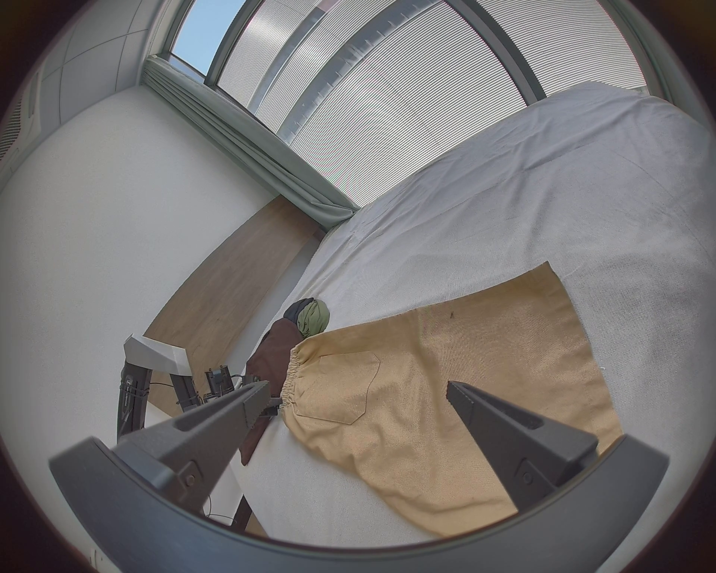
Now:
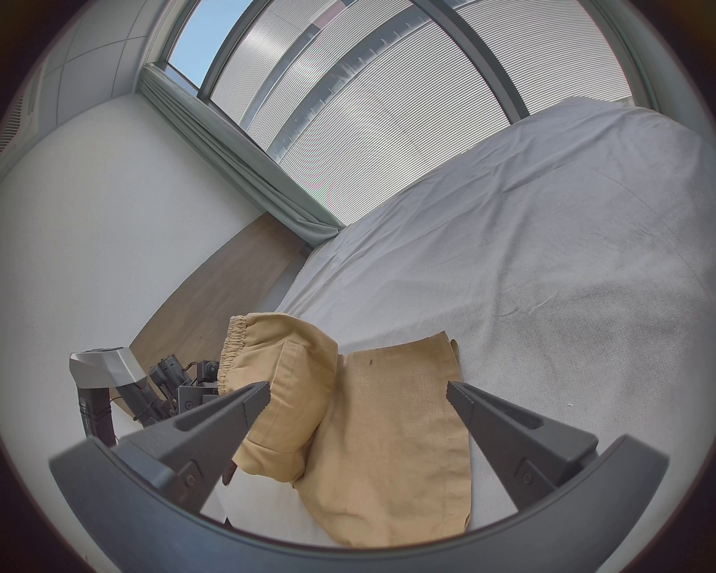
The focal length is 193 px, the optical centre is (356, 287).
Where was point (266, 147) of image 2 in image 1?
[275, 131]
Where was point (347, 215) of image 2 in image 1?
[362, 197]
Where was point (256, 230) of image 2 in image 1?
[270, 213]
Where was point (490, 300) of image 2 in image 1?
[519, 270]
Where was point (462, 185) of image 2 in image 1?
[482, 163]
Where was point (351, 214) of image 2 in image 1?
[366, 196]
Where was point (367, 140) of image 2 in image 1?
[381, 120]
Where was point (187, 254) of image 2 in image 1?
[201, 238]
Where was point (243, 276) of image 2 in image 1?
[258, 259]
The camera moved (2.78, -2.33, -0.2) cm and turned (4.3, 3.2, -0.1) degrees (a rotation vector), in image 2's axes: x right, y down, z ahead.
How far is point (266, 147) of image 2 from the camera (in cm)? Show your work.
In image 1: (275, 131)
Lens distortion: too large to triangulate
Estimated depth ≈ 107.5 cm
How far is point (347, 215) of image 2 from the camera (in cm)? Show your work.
In image 1: (362, 197)
Lens distortion: small
With the camera's turn undone = (362, 197) rotated by (-4.3, -3.2, 0.1) degrees = (351, 214)
Shift in x = 351 - 347 = 4 px, too small to triangulate
Estimated depth ≈ 131.1 cm
